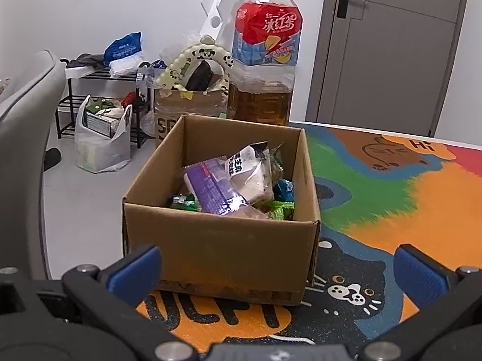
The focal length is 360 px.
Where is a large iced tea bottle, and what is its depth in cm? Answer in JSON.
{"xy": [267, 25], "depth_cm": 54.2}
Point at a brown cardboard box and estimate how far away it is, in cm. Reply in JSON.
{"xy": [262, 261], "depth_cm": 27.4}
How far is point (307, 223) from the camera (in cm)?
25.8
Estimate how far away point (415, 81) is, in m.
2.056
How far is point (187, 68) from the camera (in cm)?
170.3
